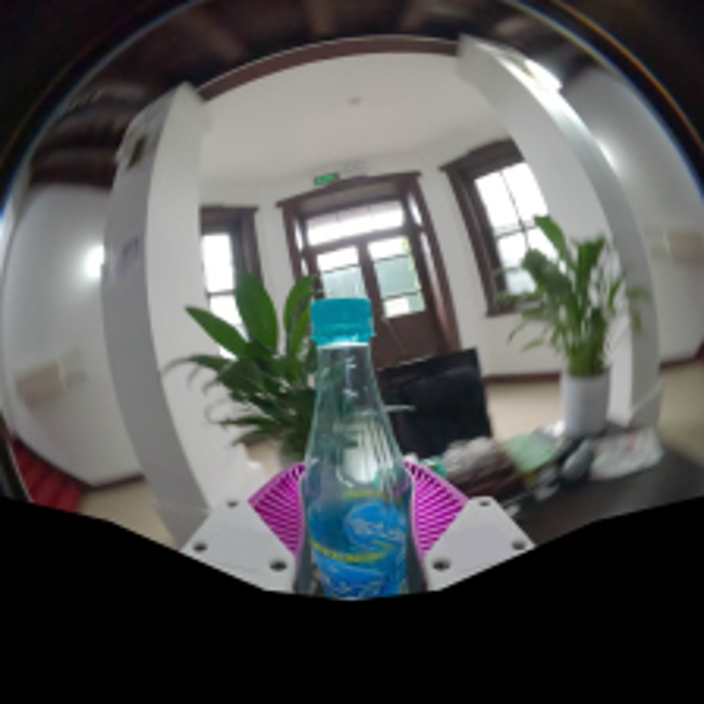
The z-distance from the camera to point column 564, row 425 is 22.6 inches.
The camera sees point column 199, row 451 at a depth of 40.3 inches.
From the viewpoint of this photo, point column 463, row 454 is 21.5 inches away.
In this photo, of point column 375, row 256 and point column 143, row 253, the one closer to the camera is point column 143, row 253.
